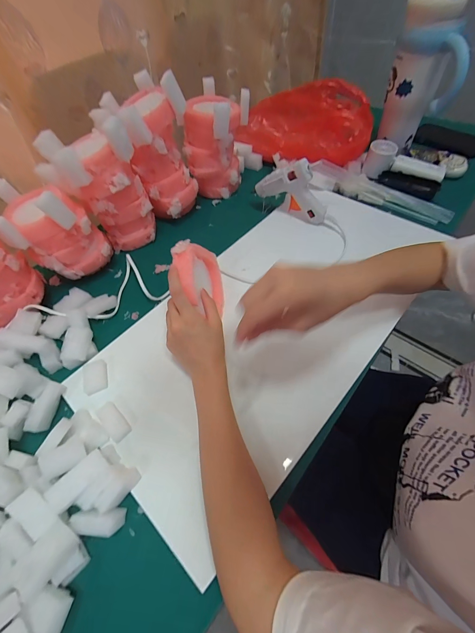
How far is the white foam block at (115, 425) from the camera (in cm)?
34.5
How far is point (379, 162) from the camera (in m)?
0.559
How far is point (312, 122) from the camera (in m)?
0.555
